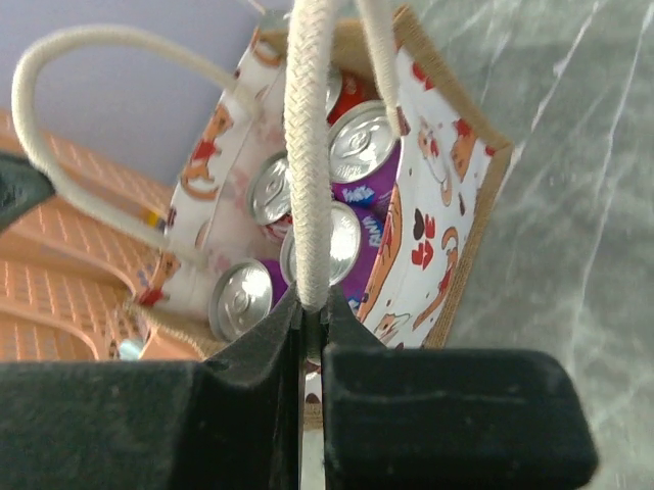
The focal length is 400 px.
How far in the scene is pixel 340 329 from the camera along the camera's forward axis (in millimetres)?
96

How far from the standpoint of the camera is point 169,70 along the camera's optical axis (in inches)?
24.48

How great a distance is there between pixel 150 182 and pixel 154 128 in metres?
0.162

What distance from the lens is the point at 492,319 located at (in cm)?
26.7

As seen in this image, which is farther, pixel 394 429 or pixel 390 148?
pixel 390 148

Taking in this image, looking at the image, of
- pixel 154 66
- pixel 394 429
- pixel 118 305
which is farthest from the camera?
pixel 154 66

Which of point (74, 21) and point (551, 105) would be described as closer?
point (551, 105)

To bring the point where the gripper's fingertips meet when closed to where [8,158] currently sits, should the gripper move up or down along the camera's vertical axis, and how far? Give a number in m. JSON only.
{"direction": "up", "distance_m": 0.058}

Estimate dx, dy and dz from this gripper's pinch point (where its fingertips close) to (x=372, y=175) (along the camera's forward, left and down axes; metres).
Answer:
(0.061, -0.023, -0.052)

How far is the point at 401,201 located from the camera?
0.181 metres

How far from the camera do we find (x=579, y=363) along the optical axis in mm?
228

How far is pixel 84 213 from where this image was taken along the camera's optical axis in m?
0.496

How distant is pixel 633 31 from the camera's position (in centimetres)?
27.1

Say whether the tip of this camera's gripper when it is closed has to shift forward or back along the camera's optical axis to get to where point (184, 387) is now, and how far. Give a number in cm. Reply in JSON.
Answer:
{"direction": "back", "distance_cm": 11.7}

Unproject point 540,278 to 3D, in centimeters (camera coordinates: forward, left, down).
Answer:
(25.7, -13.2, 2.3)

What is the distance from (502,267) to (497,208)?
0.148 ft

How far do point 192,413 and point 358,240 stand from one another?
17.7 centimetres

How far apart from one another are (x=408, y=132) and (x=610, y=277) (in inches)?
6.10

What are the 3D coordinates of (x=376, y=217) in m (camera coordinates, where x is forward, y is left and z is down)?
(0.212, -0.022, -0.013)

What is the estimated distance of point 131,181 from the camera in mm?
473

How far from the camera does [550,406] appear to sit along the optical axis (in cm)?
3.1

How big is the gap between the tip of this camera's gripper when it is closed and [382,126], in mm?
102

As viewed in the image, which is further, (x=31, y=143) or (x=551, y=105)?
(x=551, y=105)

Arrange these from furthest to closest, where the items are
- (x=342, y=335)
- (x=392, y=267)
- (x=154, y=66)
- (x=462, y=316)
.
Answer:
(x=154, y=66), (x=462, y=316), (x=392, y=267), (x=342, y=335)

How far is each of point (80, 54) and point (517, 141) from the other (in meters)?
0.575

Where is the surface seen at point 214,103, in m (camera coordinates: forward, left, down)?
(0.682, 0.206, -0.236)
